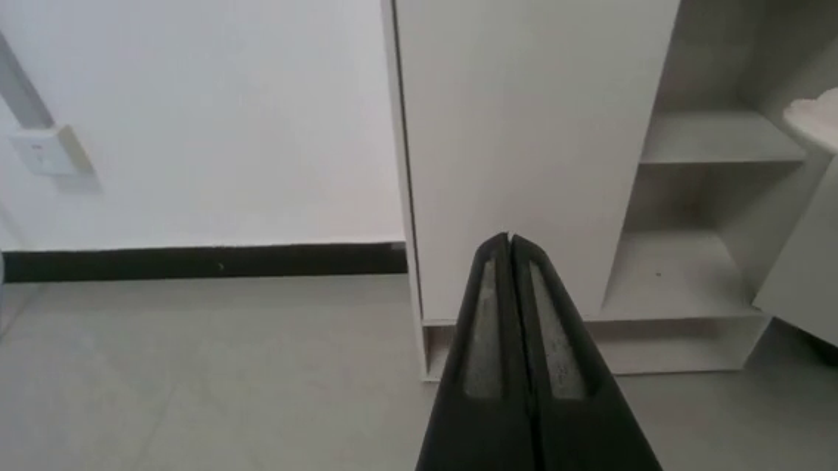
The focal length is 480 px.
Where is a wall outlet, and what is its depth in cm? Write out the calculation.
Pixel: (50, 152)
Endpoints: (48, 128), (53, 174)
Size in the image = √((53 − 48)² + (174 − 128)²) = 46 px
Real size ≈ 6.3 cm
Distance = focal length × real size / size in the image = 480 × 6.3 / 46 = 65.7 cm
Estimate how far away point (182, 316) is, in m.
0.74
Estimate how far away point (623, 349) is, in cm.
70.3
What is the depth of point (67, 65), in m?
0.61
